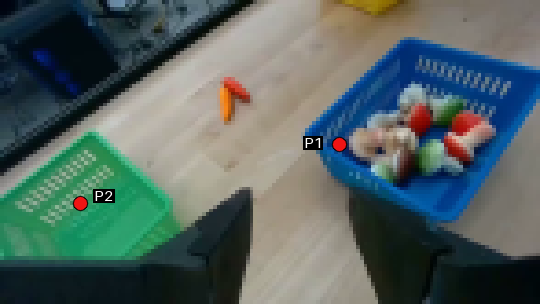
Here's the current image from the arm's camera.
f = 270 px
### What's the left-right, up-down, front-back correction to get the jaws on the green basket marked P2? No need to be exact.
21 cm to the left, then 9 cm down, then 15 cm forward

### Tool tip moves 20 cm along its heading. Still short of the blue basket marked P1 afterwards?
no

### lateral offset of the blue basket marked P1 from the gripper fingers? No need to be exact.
5 cm to the right

